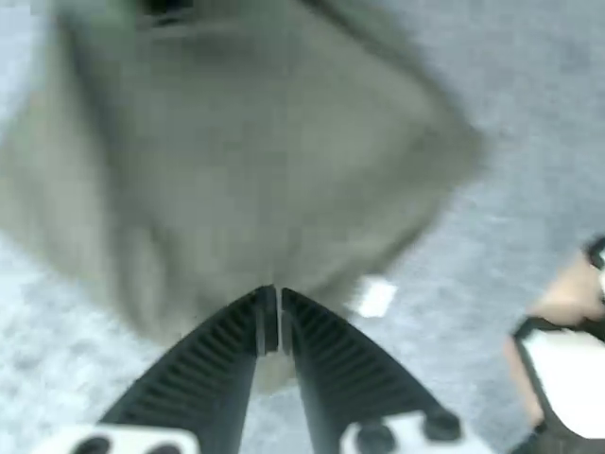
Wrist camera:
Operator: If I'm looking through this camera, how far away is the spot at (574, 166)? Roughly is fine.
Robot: 19 cm.
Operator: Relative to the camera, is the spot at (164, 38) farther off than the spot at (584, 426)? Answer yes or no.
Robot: No.
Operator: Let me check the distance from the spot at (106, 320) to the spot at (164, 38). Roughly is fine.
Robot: 14 cm.
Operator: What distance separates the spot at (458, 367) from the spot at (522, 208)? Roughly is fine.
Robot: 9 cm.
